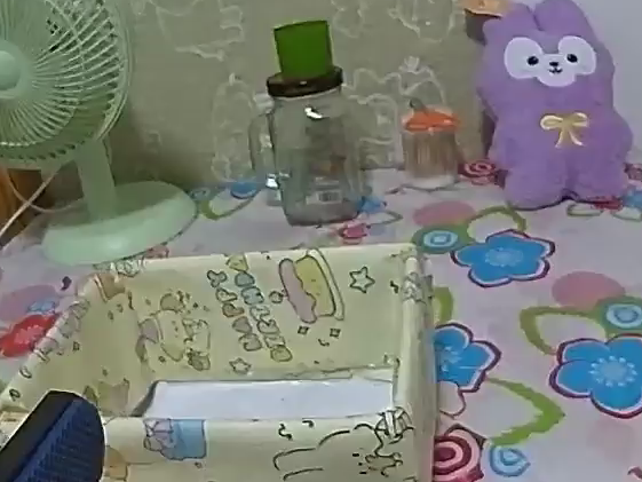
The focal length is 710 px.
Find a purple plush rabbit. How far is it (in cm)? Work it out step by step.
Position in the image: (546, 71)
Edges: (492, 113), (613, 92)
Size in pixels = sqrt((613 - 492)^2 + (113 - 92)^2) = 123 px
Actual size: about 11.9 cm
Depth = focal length * actual size / size in pixels = 710 * 11.9 / 123 = 68.7 cm
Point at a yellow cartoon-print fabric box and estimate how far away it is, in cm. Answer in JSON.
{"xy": [208, 480], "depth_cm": 27.5}
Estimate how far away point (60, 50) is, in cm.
52.6
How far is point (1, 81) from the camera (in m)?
0.52
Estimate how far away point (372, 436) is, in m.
0.26
